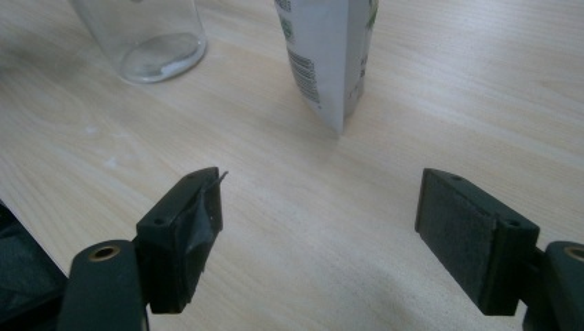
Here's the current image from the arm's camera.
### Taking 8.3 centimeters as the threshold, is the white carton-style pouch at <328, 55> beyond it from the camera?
yes

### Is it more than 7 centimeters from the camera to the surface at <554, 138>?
yes

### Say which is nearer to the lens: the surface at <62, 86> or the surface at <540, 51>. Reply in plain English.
Of the surface at <62, 86> and the surface at <540, 51>, the camera is closer to the surface at <540, 51>.

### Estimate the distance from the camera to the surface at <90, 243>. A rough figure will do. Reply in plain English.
The surface at <90, 243> has a depth from the camera of 16 centimeters.

